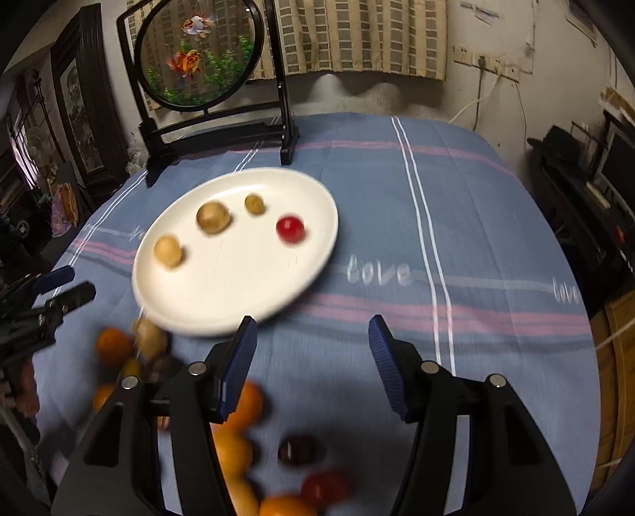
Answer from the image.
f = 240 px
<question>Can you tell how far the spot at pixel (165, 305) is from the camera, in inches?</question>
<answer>About 8.9 inches.</answer>
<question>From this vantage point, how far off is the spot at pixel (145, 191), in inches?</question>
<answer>About 17.5 inches from the camera.</answer>
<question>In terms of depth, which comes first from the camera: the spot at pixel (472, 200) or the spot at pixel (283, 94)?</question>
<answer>The spot at pixel (472, 200), by the look of it.</answer>
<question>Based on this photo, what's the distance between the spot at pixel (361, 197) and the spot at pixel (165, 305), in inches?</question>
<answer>10.8 inches or so.</answer>
